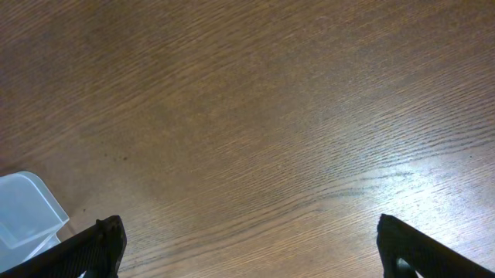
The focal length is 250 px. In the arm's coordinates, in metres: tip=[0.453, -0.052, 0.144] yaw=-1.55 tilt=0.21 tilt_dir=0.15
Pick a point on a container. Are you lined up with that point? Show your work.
Container: at (33, 215)
Spot straight below the gripper: (250, 139)
Gap right in the image ~ -0.234 m
Gap up in the image ~ -0.089 m
Image right, in the arm's axes = (cos(yaw), sin(yaw)) = (cos(-1.55), sin(-1.55)) = (0.021, -1.000)
Image up, in the arm's axes = (-sin(yaw), cos(yaw)) = (1.000, 0.021)
Move = gap right * image right + gap up * image up = -0.234 * (0.021, -1.000) + (-0.089) * (1.000, 0.021) = (-0.094, 0.232) m
New position = tip + move = (0.453, -0.052) + (-0.094, 0.232) = (0.359, 0.180) m
Distance to move = sqrt((-0.094)**2 + 0.232**2) = 0.250 m
Lined up (within 0.02 m)? 0.250 >= 0.02, so no
